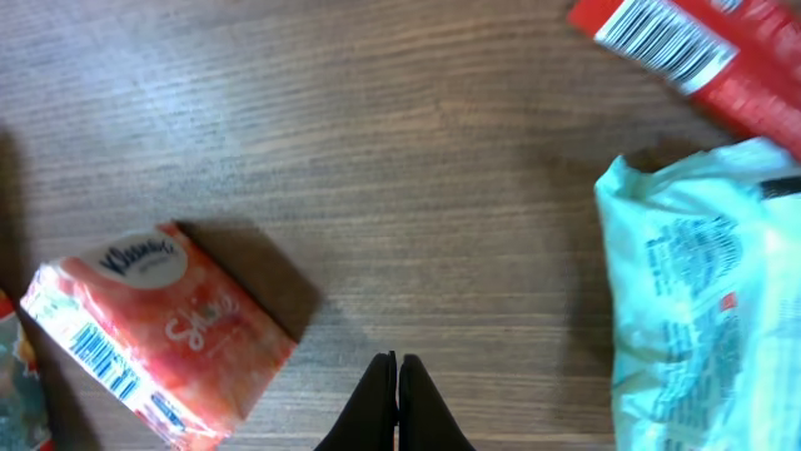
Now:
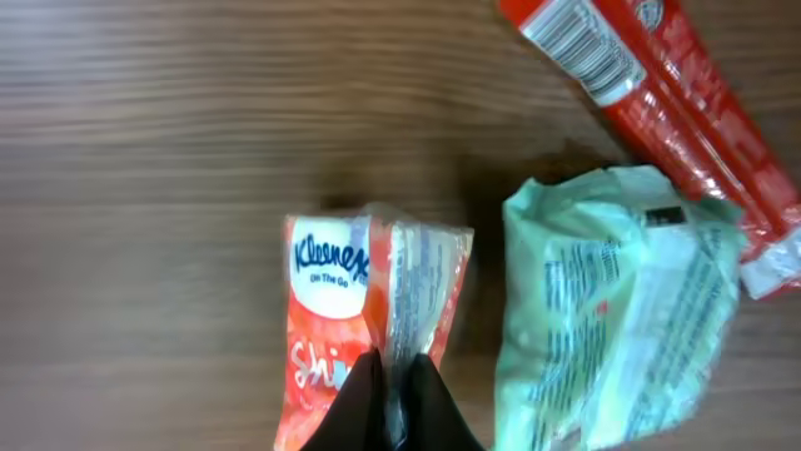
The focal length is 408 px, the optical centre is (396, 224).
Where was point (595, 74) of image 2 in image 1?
[675, 61]
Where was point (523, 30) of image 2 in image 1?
[594, 36]
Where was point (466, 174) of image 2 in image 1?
[556, 176]
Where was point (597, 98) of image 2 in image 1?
[683, 84]
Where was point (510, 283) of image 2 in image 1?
[611, 272]
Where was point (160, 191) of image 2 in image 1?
[290, 210]
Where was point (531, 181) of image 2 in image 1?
[620, 158]
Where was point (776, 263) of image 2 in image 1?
out of view
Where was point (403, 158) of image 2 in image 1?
[493, 165]
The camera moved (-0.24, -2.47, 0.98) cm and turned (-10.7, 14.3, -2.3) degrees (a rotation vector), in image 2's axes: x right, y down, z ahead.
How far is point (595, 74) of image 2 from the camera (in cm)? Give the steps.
Match in image 1: (675, 61)
Lens distortion: small
Without the rotation = (675, 61) rotated by (10.7, -14.3, 2.3) degrees = (569, 3)
Disparity in y = 3 − 74 = -71 px
Pixels from centre = 3 − 224 = -221 px
Depth = (focal length × move down − pixels from centre × move ahead) ÷ disparity = (408 × (-2.47) − (-221) × 0.98) ÷ (-71) = (-1007.76 − (-216.58)) ÷ (-71) = -791.18 ÷ (-71) = 11.1 cm
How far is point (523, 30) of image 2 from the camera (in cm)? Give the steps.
Match in image 1: (594, 36)
Lens distortion: small
Without the rotation = (594, 36) rotated by (10.7, -14.3, 2.3) degrees = (502, -37)
Disparity in y = -37 − 30 = -67 px
Pixels from centre = -37 − 224 = -261 px
Depth = (focal length × move down − pixels from centre × move ahead) ÷ disparity = (408 × (-2.47) − (-261) × 0.98) ÷ (-67) = (-1007.76 − (-255.78)) ÷ (-67) = -751.98 ÷ (-67) = 11.2 cm
